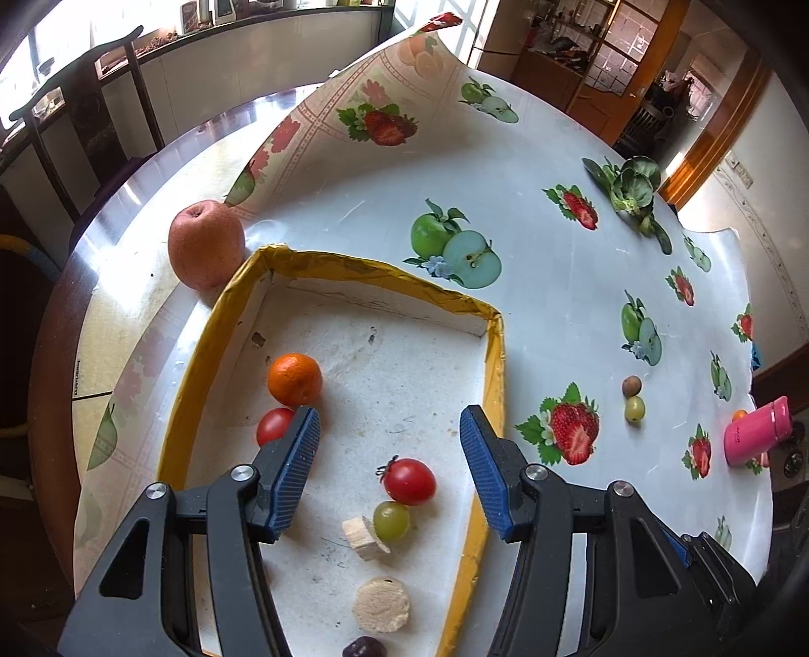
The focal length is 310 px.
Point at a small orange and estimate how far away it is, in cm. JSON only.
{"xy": [293, 377], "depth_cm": 18.1}
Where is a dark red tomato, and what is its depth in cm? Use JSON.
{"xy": [273, 425], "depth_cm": 17.3}
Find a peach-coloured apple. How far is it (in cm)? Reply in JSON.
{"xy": [206, 236], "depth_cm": 19.6}
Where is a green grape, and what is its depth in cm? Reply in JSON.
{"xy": [392, 516], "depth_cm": 16.3}
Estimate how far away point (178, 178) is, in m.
0.338
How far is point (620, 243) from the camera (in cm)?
31.8
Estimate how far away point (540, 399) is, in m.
0.237
